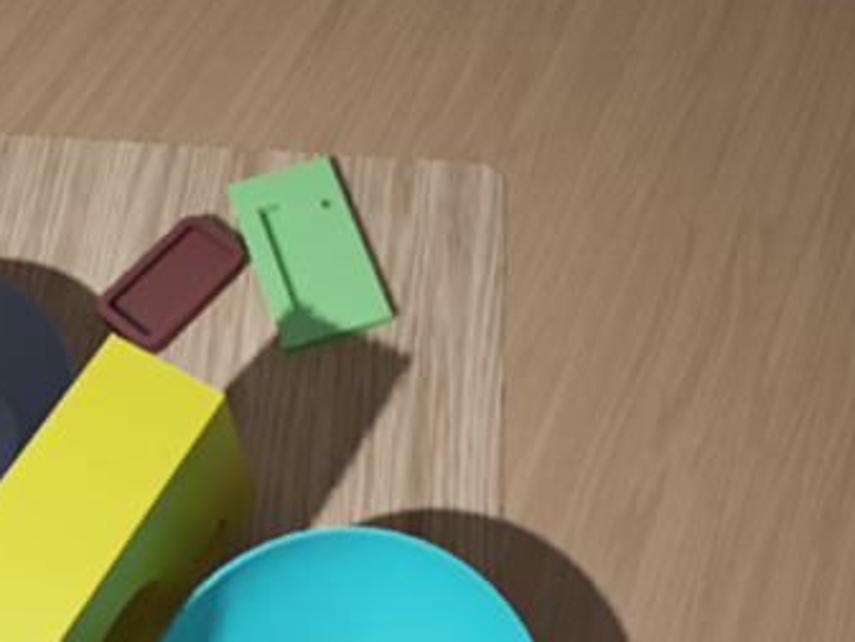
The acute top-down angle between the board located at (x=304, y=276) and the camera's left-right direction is 69 degrees.
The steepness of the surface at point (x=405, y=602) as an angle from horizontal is 49 degrees.
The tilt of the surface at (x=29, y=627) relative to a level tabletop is 0 degrees.
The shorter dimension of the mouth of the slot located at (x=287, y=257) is 1.4 cm.
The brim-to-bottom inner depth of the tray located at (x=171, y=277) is 0.8 cm.
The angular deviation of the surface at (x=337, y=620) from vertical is 51 degrees.
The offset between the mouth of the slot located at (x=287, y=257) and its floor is 0.9 cm.
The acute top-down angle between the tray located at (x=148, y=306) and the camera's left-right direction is 52 degrees.
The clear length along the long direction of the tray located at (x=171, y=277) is 7.2 cm.
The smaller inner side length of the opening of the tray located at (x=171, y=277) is 3.4 cm.
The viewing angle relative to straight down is 26 degrees.
